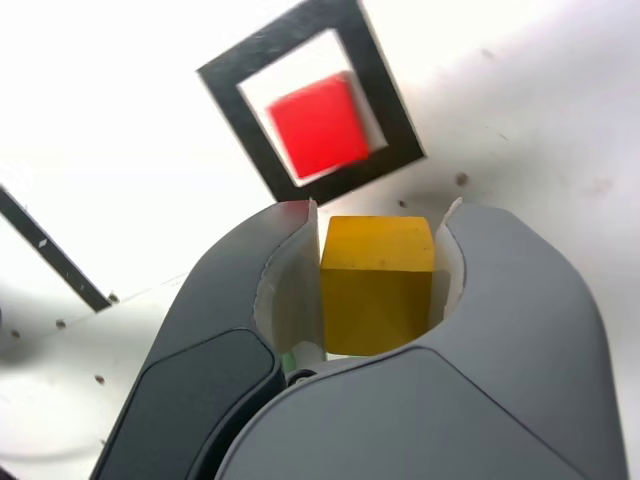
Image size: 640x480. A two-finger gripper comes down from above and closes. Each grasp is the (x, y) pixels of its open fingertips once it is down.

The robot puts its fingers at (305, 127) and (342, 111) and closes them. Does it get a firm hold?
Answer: No

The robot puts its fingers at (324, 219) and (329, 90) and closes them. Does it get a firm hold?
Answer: No

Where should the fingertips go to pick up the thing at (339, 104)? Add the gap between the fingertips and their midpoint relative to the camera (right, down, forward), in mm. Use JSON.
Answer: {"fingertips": [[273, 139], [378, 98]], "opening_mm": 63, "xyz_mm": [4, -68, 219]}

